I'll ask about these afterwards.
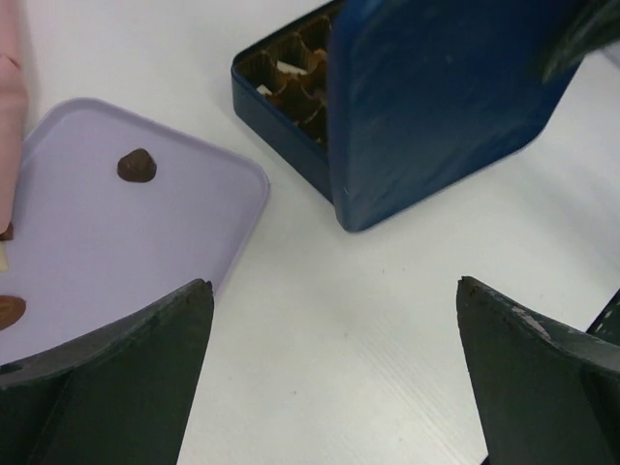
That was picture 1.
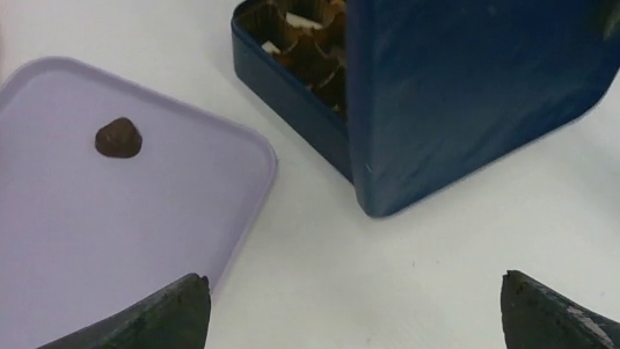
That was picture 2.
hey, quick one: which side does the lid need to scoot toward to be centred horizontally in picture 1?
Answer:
Left
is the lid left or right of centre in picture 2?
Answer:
Right
